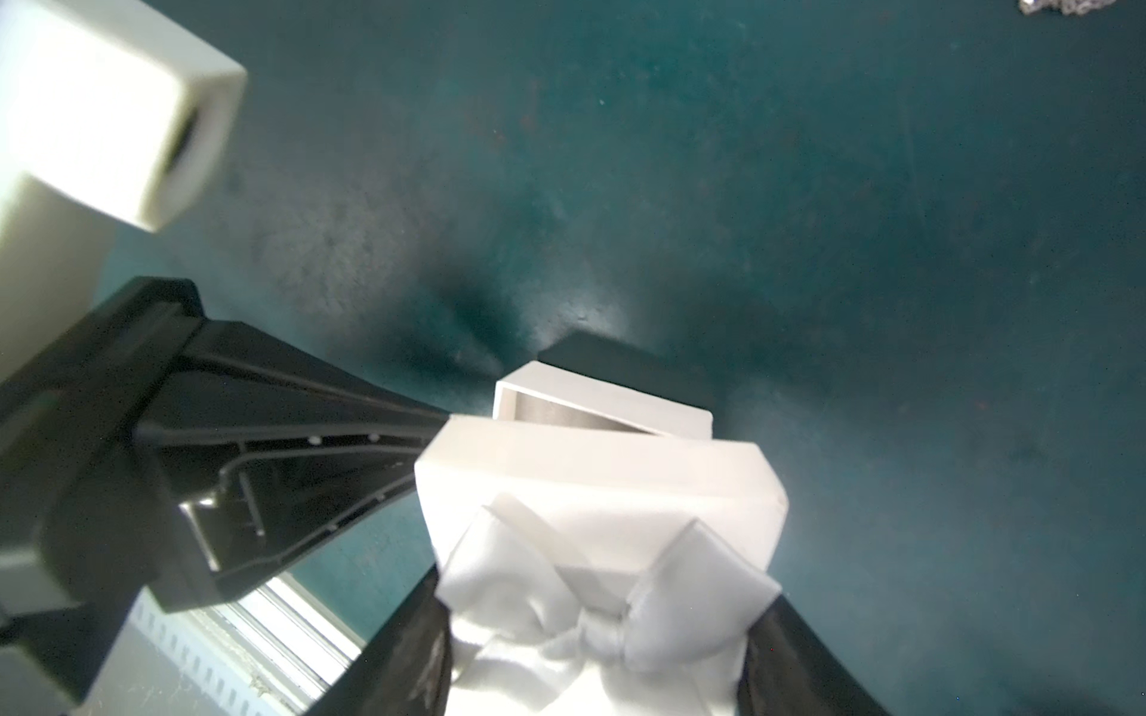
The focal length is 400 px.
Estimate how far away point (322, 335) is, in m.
0.20
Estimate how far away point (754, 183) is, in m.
0.13
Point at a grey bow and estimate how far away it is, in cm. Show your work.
Pixel: (694, 602)
Edges: (437, 596), (747, 629)
Apparent size = √((747 − 437)² + (629 − 596)²) = 312 px
Actual size ≈ 5.6 cm
Depth = focal length × actual size / apparent size = 400 × 5.6 / 312 = 7.2 cm
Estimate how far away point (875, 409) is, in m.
0.13
